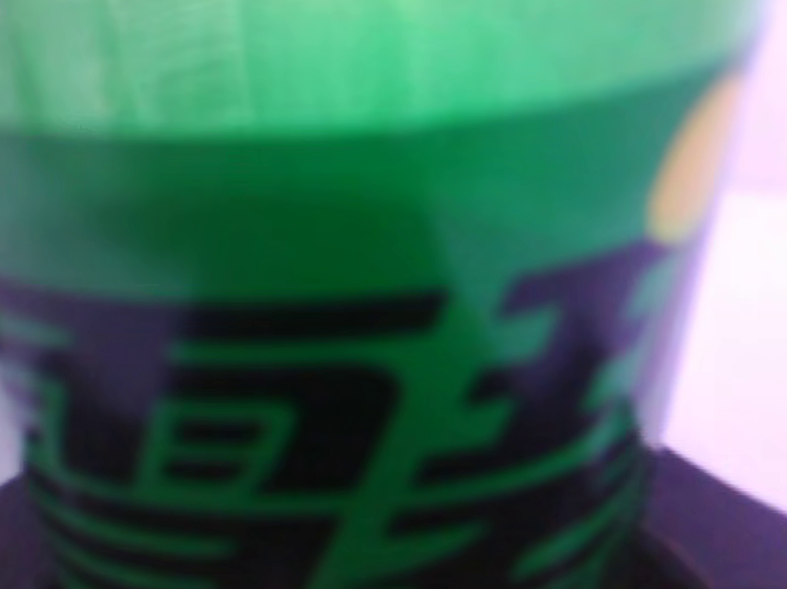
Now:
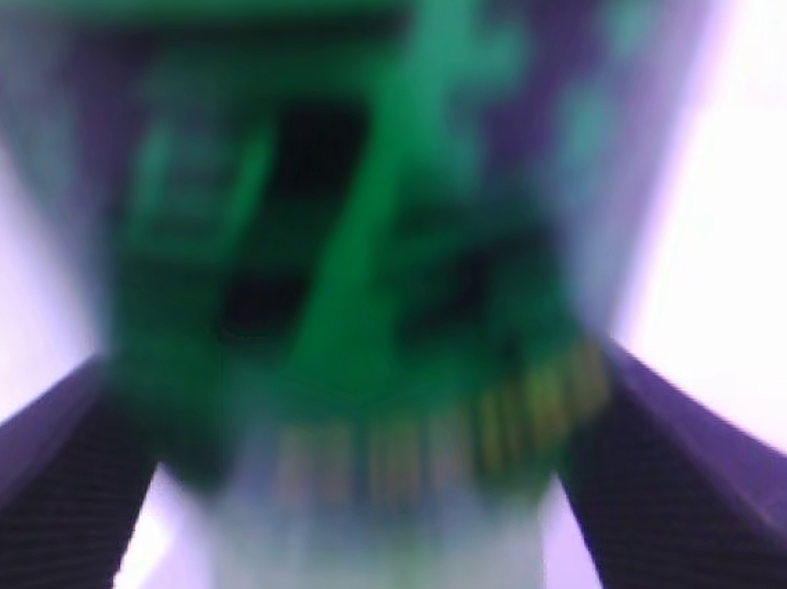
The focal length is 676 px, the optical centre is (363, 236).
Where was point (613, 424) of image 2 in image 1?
on the gripper
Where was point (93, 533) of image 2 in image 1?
on the gripper
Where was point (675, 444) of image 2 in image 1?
on the gripper
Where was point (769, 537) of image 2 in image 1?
on the gripper
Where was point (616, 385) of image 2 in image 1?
on the gripper
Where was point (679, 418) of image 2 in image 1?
on the gripper
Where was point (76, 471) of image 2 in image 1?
on the gripper
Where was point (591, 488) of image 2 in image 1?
on the gripper
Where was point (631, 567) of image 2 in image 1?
on the gripper
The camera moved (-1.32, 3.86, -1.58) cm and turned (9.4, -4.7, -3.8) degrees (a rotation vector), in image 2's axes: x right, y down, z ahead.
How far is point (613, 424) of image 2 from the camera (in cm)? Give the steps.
In image 1: it moves with the camera, so can't triangulate
Estimated depth ~ 9.5 cm
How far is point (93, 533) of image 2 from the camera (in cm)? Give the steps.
In image 1: it moves with the camera, so can't triangulate
Estimated depth ~ 9.3 cm
